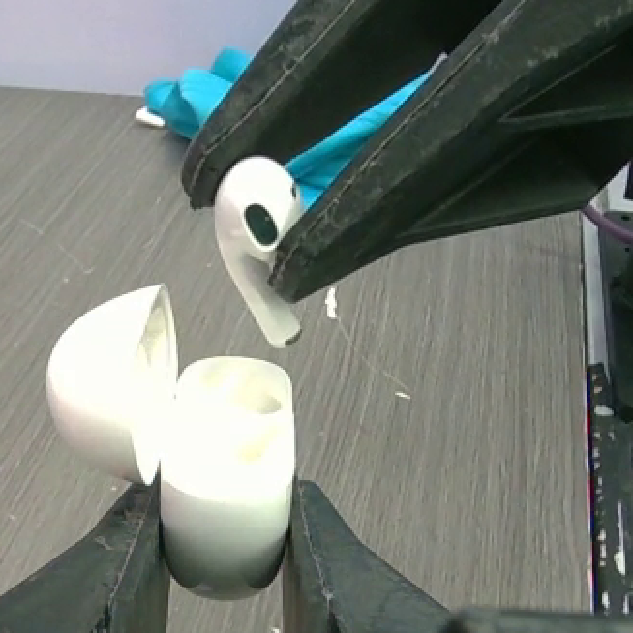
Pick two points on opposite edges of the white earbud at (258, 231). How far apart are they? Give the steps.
Physical span ≈ 2.7 cm
Edges: (258, 157), (258, 326)
Span in the image = 326 - 157 = 169 px
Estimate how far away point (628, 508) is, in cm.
35.5
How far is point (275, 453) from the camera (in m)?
0.114
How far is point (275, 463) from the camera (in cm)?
11.2
